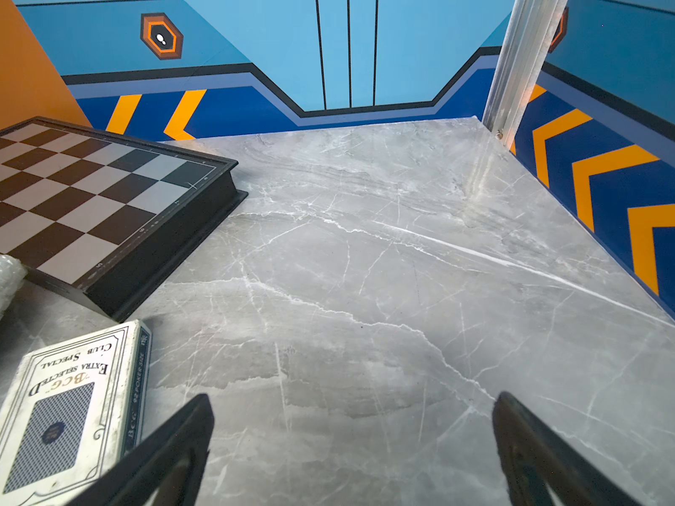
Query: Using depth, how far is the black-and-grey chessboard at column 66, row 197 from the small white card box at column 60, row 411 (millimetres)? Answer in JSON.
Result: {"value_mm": 183}
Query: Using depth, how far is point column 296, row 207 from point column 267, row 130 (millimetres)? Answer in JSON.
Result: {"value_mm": 194}
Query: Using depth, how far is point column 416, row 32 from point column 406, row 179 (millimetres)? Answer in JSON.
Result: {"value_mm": 194}
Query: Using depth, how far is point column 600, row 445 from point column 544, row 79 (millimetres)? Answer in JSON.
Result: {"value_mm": 382}
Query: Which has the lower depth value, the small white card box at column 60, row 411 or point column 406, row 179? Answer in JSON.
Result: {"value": "small white card box at column 60, row 411"}
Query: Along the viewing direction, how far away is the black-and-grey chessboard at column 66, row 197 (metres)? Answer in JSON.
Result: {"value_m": 0.264}
